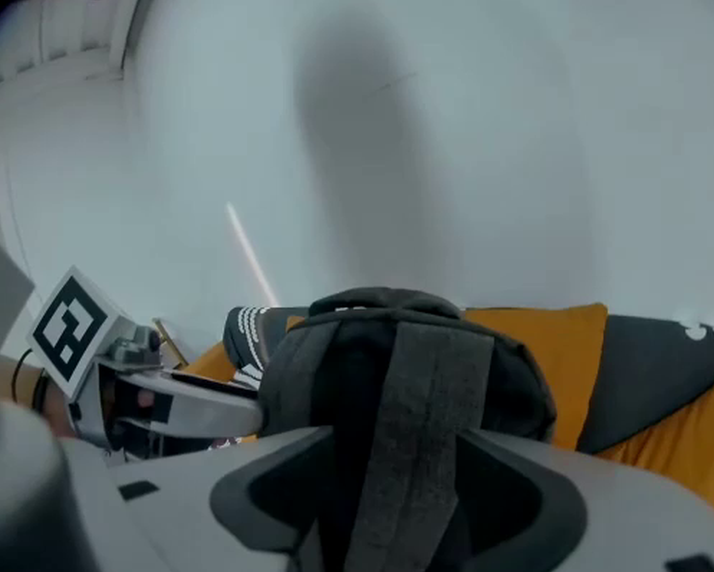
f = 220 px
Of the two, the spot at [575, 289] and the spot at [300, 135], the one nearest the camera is the spot at [575, 289].
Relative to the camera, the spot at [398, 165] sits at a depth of 309 mm.
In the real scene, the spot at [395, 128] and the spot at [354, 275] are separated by 277 mm, point to point.
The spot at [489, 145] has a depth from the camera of 225 mm.
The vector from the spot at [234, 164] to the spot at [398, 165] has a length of 493 mm.
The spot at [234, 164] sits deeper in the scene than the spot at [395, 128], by 262 mm.
